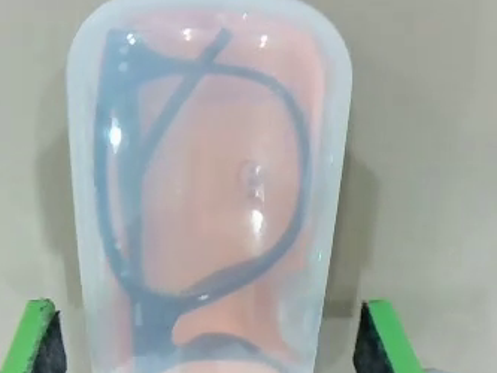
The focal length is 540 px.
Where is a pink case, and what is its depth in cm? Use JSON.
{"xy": [205, 179], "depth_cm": 13.2}
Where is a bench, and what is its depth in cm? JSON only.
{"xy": [488, 32], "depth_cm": 12.8}
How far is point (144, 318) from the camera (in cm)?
14.5
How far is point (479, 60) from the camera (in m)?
0.13
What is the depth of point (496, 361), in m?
0.17
